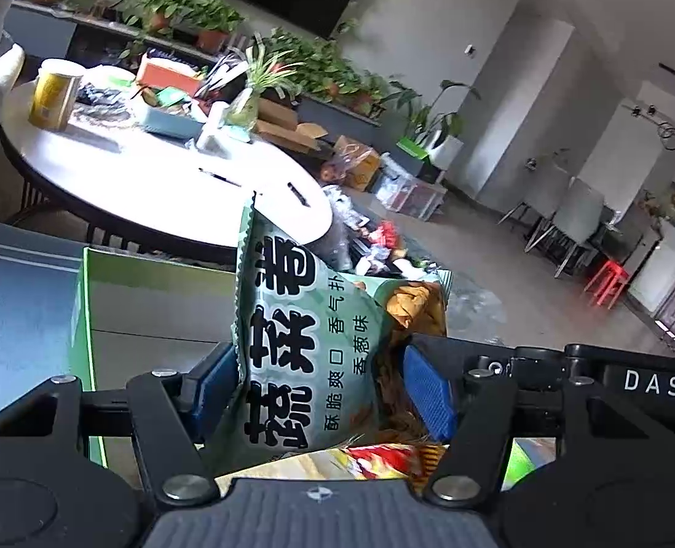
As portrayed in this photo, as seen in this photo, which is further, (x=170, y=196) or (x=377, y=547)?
(x=170, y=196)

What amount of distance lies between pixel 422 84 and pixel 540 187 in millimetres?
1766

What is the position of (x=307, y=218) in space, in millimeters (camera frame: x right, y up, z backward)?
(-61, 112, -924)

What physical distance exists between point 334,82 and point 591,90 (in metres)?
3.412

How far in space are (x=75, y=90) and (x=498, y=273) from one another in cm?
290.9

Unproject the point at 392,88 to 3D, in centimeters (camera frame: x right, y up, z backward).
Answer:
(38.4, 125.9, -295.4)

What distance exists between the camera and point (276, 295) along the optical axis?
0.128 m

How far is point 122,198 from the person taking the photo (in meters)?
0.630

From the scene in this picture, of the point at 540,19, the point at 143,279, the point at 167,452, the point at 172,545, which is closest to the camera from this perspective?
the point at 172,545

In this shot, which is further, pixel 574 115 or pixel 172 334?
pixel 574 115

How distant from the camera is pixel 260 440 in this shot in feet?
0.414

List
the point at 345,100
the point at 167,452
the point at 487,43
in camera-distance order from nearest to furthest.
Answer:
the point at 167,452
the point at 345,100
the point at 487,43

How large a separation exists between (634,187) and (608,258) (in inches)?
43.23

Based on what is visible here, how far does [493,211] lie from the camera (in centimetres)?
461.8

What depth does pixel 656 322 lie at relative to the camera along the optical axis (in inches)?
185.98

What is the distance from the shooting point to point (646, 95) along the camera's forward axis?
161.50 inches

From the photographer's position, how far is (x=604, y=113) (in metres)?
4.599

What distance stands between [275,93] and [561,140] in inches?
138.50

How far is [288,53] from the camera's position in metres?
2.343

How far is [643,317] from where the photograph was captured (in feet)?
15.543

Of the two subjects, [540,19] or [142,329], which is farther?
[540,19]

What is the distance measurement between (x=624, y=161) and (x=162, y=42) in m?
5.027

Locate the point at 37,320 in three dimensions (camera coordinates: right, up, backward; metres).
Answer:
(-0.201, -0.035, -0.263)
